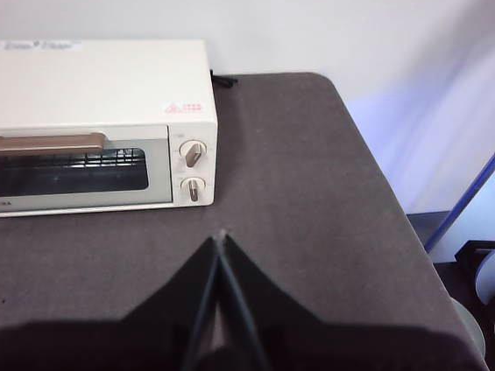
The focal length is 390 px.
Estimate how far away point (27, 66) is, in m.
0.552
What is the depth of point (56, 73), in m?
0.547
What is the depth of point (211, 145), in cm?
52.9
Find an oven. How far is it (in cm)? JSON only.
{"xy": [79, 128], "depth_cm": 48.0}
